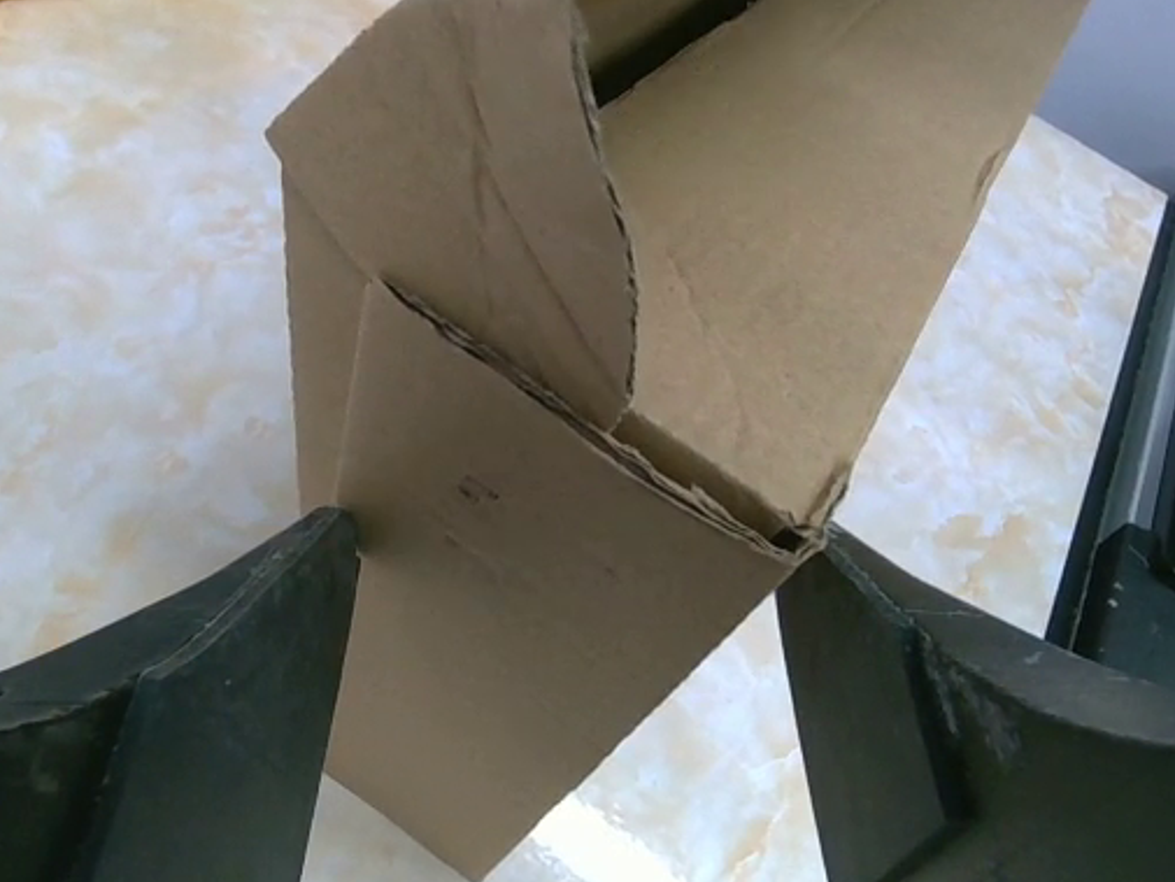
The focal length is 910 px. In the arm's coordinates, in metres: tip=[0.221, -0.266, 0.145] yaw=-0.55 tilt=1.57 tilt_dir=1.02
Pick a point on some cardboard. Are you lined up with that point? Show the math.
Cardboard: pixel (606, 333)
Spot straight below the gripper: (559, 528)
Gap right in the picture: about -0.010 m (measured parallel to the ground, though from here the point appears right of the landing spot)
Gap up in the picture: about -0.013 m (measured parallel to the ground, though from here the point appears above the landing spot)
Picture right, in the arm's axes = (cos(yaw), sin(yaw)) = (cos(-0.55), sin(-0.55)) = (0.853, -0.523)
Picture up, in the arm's axes = (-sin(yaw), cos(yaw)) = (0.523, 0.853)
Move = gap right * picture right + gap up * picture up = -0.010 * (0.853, -0.523) + (-0.013) * (0.523, 0.853) = (-0.015, -0.006) m
New position = tip + move = (0.221, -0.266) + (-0.015, -0.006) = (0.206, -0.272) m
Length of the move = sqrt((-0.015)^2 + (-0.006)^2) = 0.016 m
Lined up (within 0.02 m)? 0.016 < 0.02, so yes
